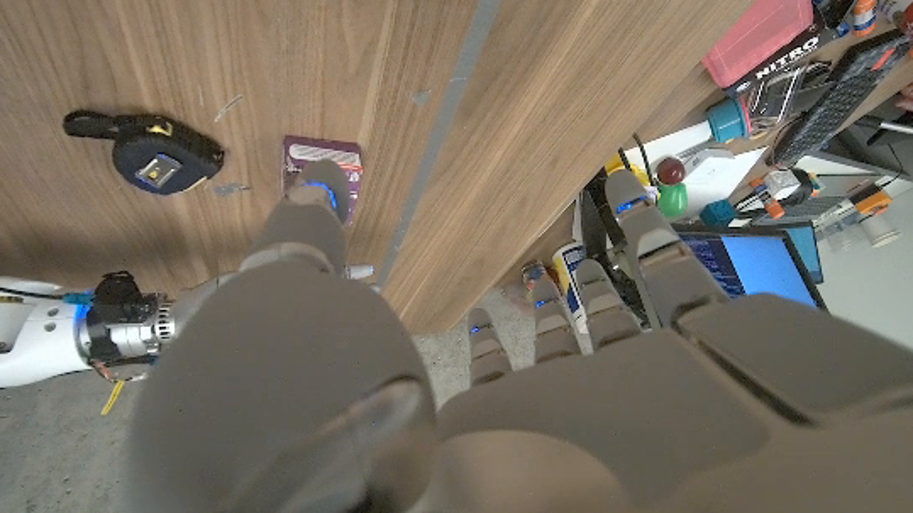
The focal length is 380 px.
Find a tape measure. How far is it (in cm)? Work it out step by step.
Pixel: (161, 149)
Edges: (125, 177), (157, 114)
Size in pixels = √((157 - 125)² + (177 - 114)²) = 71 px
Real size ≈ 5.9 cm
Depth = focal length · real size / size in pixels = 380 · 5.9 / 71 = 31.6 cm
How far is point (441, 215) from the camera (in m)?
0.546
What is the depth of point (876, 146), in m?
1.143
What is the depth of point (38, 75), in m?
0.273
